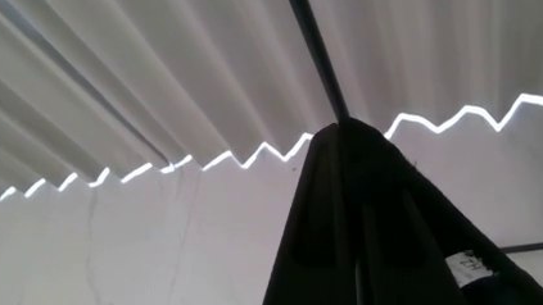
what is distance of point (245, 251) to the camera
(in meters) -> 1.397 meters or so.
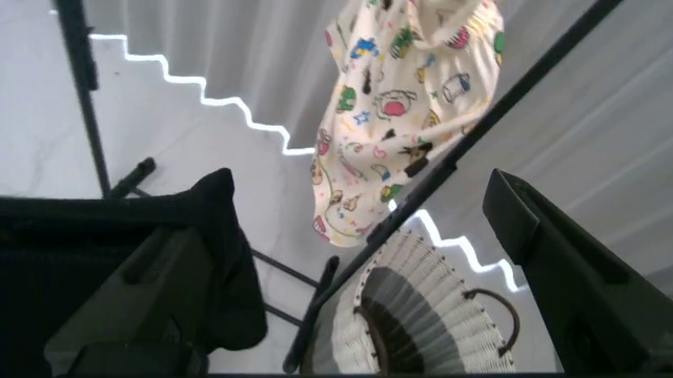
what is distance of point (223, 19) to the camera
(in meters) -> 1.153 meters or so.
